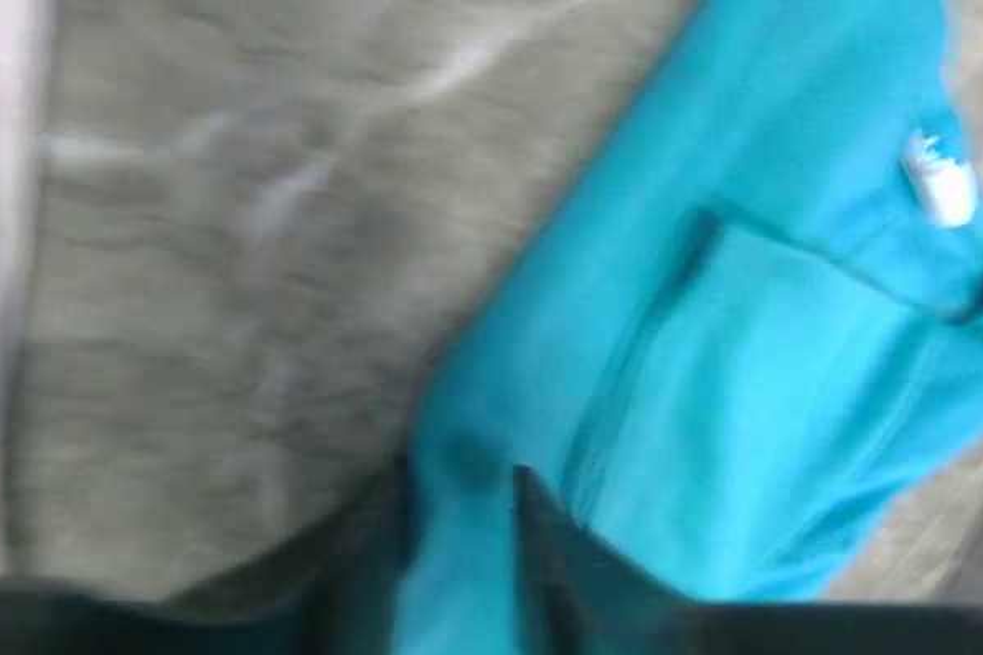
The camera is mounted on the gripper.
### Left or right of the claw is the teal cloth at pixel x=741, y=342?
The teal cloth is positioned to the gripper's right.

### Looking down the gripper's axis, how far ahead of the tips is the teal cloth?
Ignoring sideways offset, the teal cloth is ahead of the fingertips along the tool axis by 4.3 cm.

